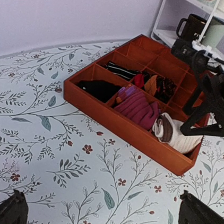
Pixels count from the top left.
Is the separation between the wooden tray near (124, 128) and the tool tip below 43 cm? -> yep
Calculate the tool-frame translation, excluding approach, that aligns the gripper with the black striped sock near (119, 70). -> 3.8 cm right; 0.6 cm up
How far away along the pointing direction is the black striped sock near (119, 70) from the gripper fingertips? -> approx. 33.2 cm
